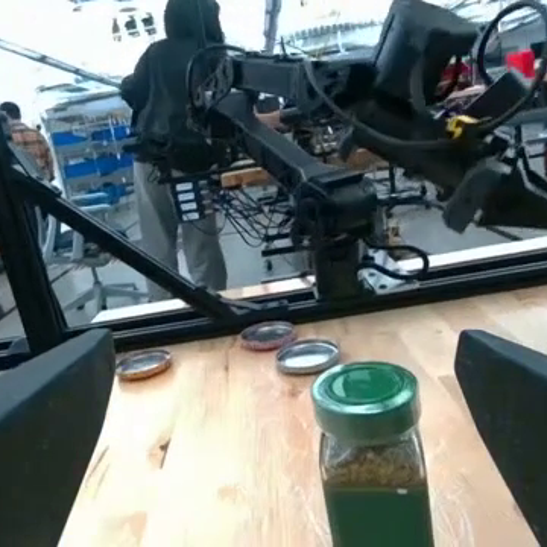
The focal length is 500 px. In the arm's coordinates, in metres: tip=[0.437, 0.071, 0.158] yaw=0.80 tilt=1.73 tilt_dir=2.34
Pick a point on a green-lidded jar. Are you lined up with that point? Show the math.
Green-lidded jar: pixel (366, 392)
Spot straight below the gripper: below the image
Gap right in the image ≈ 0.032 m
Gap up in the image ≈ 0.084 m
Image right, in the arm's axes = (cos(yaw), sin(yaw)) = (cos(0.80), sin(0.80)) = (0.697, 0.717)
Image up, in the arm's axes = (-sin(yaw), cos(yaw)) = (-0.717, 0.697)
Move = gap right × image right + gap up × image up = 0.032 × (0.697, 0.717) + 0.084 × (-0.717, 0.697) = (-0.038, 0.081) m
Goal = tip + move = (0.437, 0.071) + (-0.038, 0.081) = (0.399, 0.152) m
Distance to move = √((-0.038)² + 0.081²) = 0.089 m
Lined up (within 0.02 m)? 0.089 ≥ 0.02, so no
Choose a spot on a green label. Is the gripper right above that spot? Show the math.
Green label: pixel (380, 517)
Spot straight below the gripper: below the image
Gap right in the image ≈ 0.028 m
Gap up in the image ≈ 0.072 m
Image right, in the arm's axes = (cos(yaw), sin(yaw)) = (cos(0.80), sin(0.80)) = (0.697, 0.717)
Image up, in the arm's axes = (-sin(yaw), cos(yaw)) = (-0.717, 0.697)
Move = gap right × image right + gap up × image up = 0.028 × (0.697, 0.717) + 0.072 × (-0.717, 0.697) = (-0.032, 0.070) m
Goal = tip + move = (0.437, 0.071) + (-0.032, 0.070) = (0.405, 0.141) m
Distance to move = √((-0.032)² + 0.070²) = 0.077 m
Lined up (within 0.02 m)? 0.077 ≥ 0.02, so no
